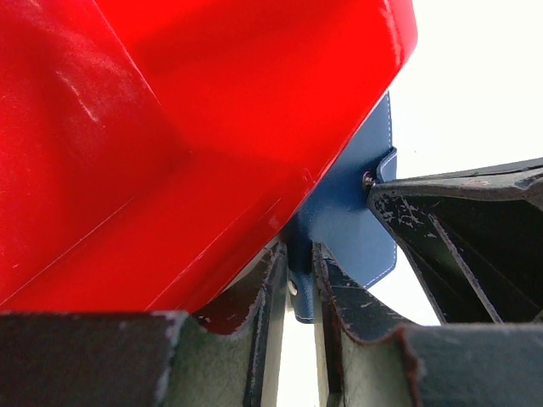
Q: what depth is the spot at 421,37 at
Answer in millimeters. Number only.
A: 216
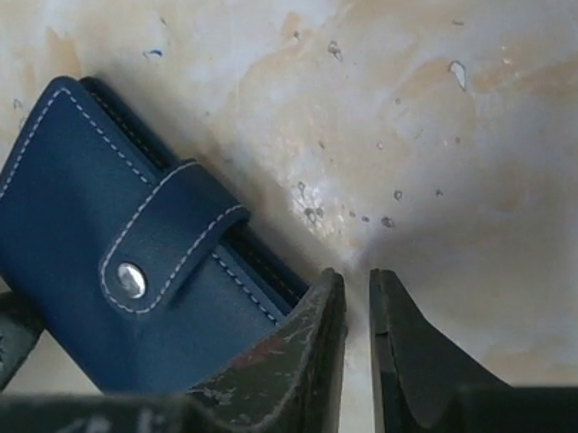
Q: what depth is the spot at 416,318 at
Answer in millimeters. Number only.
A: 107
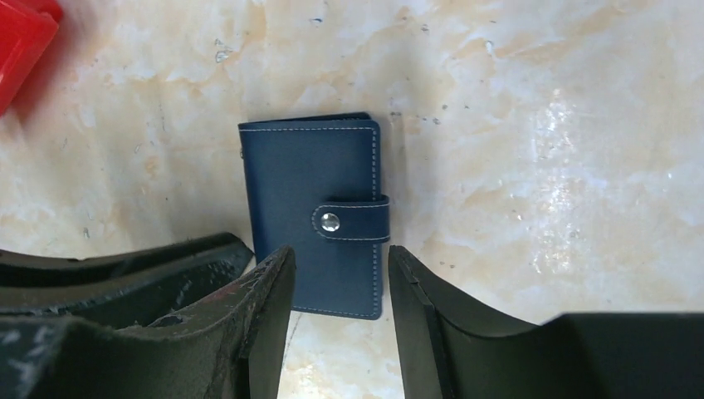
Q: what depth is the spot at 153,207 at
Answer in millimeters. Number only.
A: 236
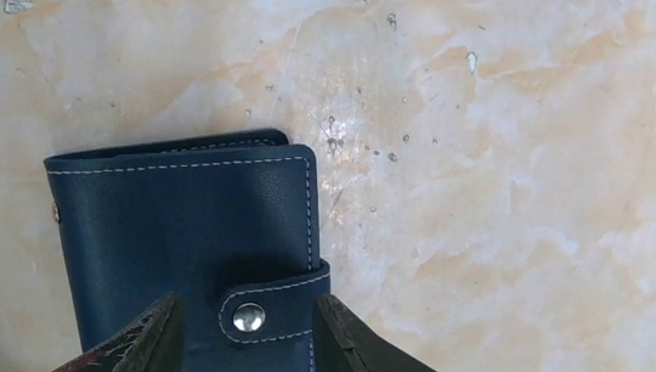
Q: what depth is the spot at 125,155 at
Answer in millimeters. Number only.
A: 152
